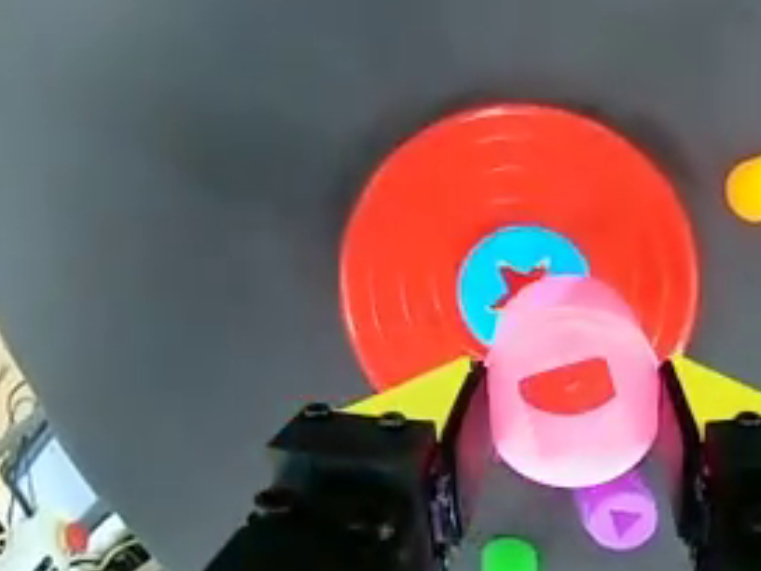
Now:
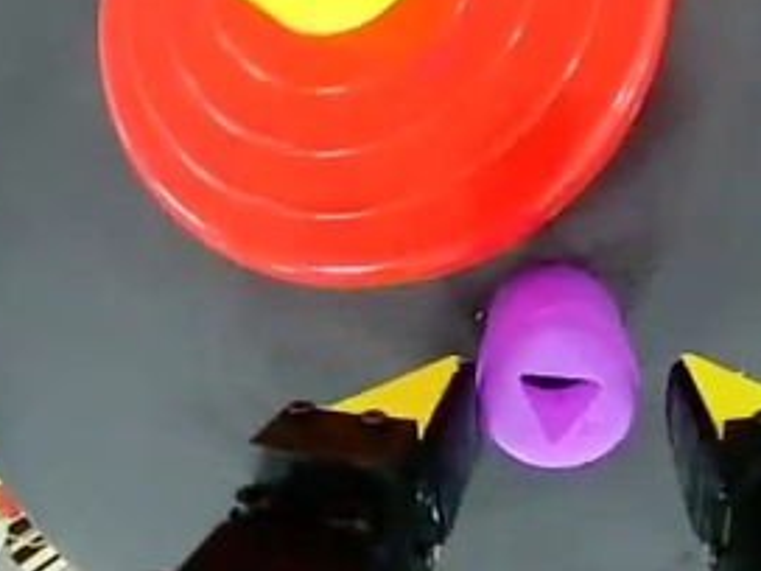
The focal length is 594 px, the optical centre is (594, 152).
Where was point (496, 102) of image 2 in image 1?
hidden
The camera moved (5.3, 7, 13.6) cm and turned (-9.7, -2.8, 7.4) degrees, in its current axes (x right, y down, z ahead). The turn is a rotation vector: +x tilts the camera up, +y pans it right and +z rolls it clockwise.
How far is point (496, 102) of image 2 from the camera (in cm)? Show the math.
In image 1: hidden, so can't triangulate
Depth ≈ 13.3 cm
